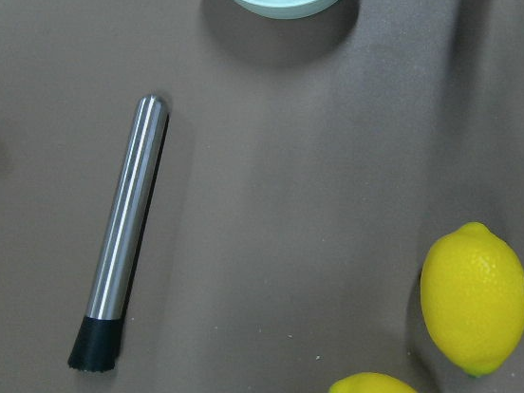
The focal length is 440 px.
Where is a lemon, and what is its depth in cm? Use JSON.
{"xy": [474, 298], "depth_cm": 25.7}
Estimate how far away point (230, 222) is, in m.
0.342
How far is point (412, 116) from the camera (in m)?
0.344
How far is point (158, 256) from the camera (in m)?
0.342
